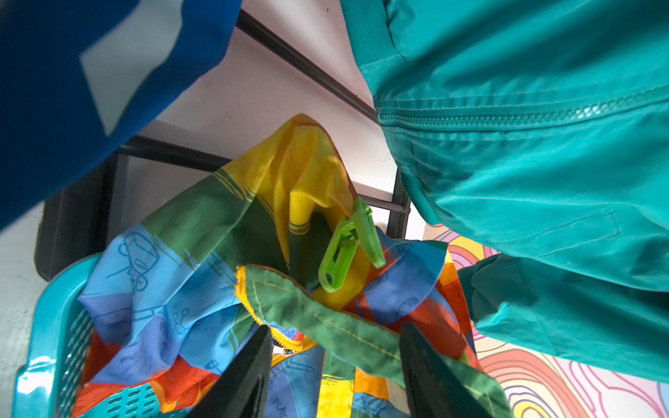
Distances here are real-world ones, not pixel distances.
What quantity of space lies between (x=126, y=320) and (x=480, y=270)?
0.364 metres

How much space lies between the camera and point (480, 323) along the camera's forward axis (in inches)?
11.02

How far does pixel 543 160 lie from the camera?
154 mm

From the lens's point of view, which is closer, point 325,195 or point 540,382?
point 325,195

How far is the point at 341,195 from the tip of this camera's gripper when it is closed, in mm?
65

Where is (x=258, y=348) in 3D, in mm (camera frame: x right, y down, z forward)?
(-27, 46, 80)

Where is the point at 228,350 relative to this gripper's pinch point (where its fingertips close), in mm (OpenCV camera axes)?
(-75, 44, 68)

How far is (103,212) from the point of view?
20.4 cm

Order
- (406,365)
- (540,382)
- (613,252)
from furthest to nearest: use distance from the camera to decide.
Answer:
1. (540,382)
2. (613,252)
3. (406,365)

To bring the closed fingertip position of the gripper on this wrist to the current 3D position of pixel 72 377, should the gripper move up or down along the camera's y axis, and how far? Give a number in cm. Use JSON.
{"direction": "down", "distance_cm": 5.5}

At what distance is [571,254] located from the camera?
19.7 cm

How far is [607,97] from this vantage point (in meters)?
0.120

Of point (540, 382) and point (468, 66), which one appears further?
point (540, 382)

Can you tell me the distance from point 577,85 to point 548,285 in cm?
20.2

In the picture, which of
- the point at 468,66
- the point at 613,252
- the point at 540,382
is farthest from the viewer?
the point at 540,382

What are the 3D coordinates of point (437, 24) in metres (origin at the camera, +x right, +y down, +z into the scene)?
(0.062, -0.104, 0.143)

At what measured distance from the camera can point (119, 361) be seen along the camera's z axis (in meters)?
0.144

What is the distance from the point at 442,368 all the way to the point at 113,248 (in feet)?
0.639

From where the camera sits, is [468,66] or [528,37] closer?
[528,37]

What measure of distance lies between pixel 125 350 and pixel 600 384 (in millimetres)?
847

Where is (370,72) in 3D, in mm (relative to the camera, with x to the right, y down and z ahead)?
(29, -104, 195)

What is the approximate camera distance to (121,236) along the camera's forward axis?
0.497 ft

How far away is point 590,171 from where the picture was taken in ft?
0.482

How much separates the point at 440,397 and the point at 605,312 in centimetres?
26.9

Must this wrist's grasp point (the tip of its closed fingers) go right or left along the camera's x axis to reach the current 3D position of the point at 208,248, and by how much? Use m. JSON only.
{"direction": "left", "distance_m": 0.082}

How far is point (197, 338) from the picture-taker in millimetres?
162

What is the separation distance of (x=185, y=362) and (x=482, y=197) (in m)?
0.254
